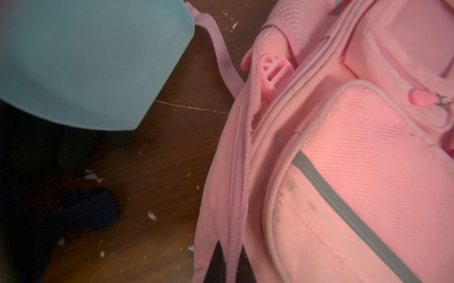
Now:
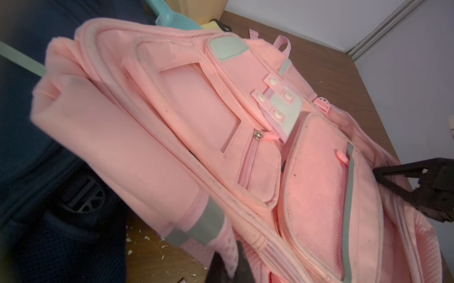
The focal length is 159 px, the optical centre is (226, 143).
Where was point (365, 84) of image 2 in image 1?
out of view
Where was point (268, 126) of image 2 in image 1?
out of view
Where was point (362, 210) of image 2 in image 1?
out of view
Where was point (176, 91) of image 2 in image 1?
out of view
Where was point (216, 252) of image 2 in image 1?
on the gripper
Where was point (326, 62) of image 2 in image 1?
out of view
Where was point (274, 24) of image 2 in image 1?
out of view
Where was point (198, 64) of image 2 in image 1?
out of view
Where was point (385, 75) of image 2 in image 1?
out of view
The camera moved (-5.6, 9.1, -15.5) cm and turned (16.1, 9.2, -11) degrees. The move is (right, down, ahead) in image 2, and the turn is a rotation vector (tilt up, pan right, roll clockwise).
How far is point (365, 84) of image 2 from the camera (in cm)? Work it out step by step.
In image 1: out of view, so can't triangulate
Depth ≈ 57.4 cm
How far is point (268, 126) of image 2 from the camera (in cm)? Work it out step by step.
In image 1: out of view, so can't triangulate
Depth ≈ 18.9 cm
